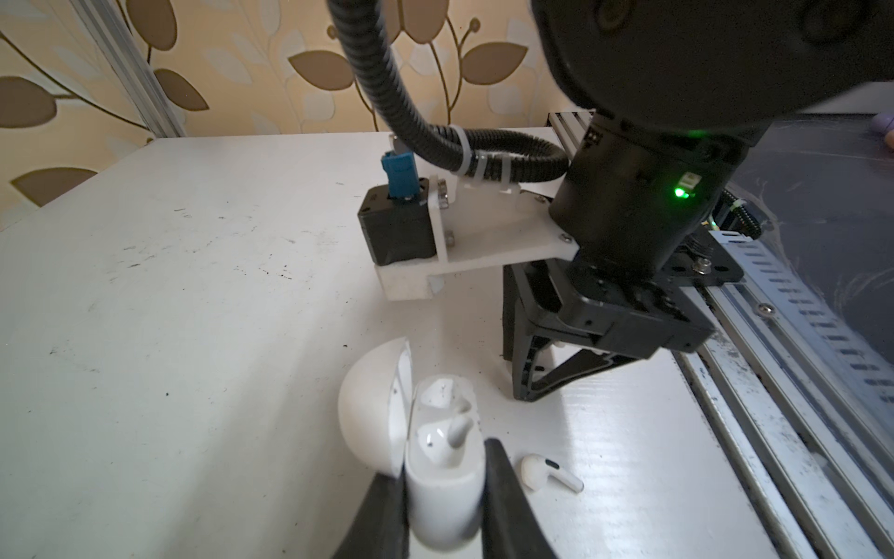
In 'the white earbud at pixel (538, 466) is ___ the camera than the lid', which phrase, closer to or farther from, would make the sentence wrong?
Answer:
closer to
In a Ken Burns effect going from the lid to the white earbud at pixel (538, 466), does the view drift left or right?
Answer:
right
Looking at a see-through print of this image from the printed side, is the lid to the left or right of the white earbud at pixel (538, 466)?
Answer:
left
